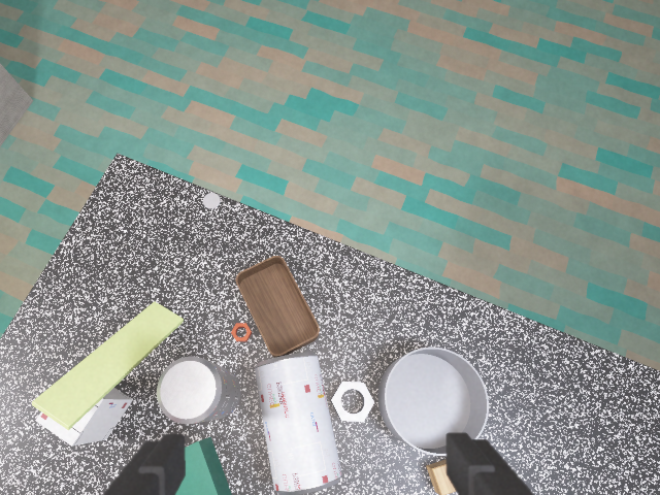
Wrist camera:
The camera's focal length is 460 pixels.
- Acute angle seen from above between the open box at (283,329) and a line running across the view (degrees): 62 degrees
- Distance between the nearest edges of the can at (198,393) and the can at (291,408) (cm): 2.0 cm
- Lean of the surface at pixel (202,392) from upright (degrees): 90 degrees
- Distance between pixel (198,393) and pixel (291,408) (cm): 10.1 cm
